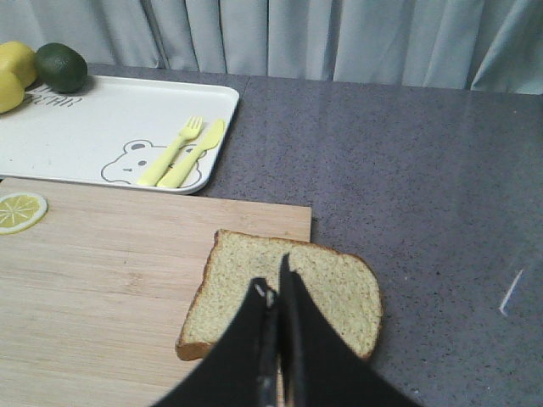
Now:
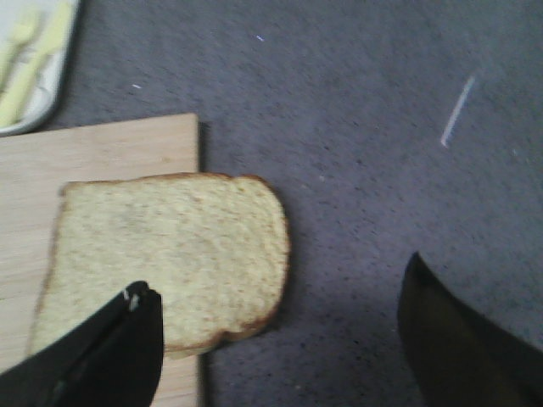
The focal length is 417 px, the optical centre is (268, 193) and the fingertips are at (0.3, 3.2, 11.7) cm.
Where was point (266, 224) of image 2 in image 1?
[365, 292]
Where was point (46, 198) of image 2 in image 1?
[197, 239]
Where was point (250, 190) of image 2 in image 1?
[353, 265]
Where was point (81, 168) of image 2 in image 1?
[224, 225]
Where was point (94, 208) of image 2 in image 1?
[237, 249]
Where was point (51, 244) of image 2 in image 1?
[204, 266]
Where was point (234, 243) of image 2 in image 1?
[339, 299]
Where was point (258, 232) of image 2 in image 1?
[358, 296]
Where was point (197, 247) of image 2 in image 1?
[311, 293]
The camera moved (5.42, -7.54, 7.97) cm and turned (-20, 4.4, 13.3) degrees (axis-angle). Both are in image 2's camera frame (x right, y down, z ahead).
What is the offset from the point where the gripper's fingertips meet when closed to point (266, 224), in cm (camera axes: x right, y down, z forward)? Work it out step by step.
Same point in image 1: (365, 292)
Lens distortion: small
Corrected for the turn = (365, 292) rotated by (20, -4.4, -13.3) degrees = (334, 125)
Shift in y = 125 - 224 = -99 px
Pixels from centre = 125 - 193 = -68 px
Depth = (focal length * move down - pixels from centre * move ahead) / shift = (417 * (-7.54) - (-68) * 7.97) / (-99) = (-3144.18 - (-541.96)) / (-99) = -2602.22 / (-99) = 26.3 cm
Right of the camera = (x - centre x) * depth / focal length = (266 - 268) * 26.3 / 417 = -0.1 cm
Down from the camera = (y - centre y) * depth / focal length = (224 - 193) * 26.3 / 417 = 2.0 cm
From the fingertips = (right, down, depth) - fingertips = (-0.1, 2.0, 26.3) - (0.3, 3.2, 11.7) = (-0.4, -1.2, 14.6) cm
Between the fingers? no
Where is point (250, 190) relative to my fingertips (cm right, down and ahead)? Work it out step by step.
Same point in image 1: (353, 265)
Lens distortion: small
Corrected for the turn = (353, 265) rotated by (20, -4.4, -13.3) degrees = (318, 101)
Shift in y = 101 - 190 = -89 px
Pixels from centre = 101 - 193 = -92 px
Depth = (focal length * move down - pixels from centre * move ahead) / shift = (417 * (-7.54) - (-92) * 7.97) / (-89) = (-3144.18 - (-733.24)) / (-89) = -2410.94 / (-89) = 27.1 cm
Right of the camera = (x - centre x) * depth / focal length = (250 - 268) * 27.1 / 417 = -1.2 cm
Down from the camera = (y - centre y) * depth / focal length = (190 - 193) * 27.1 / 417 = -0.2 cm
From the fingertips = (right, down, depth) - fingertips = (-1.2, -0.2, 27.1) - (0.3, 3.2, 11.7) = (-1.5, -3.4, 15.4) cm
Between the fingers? no
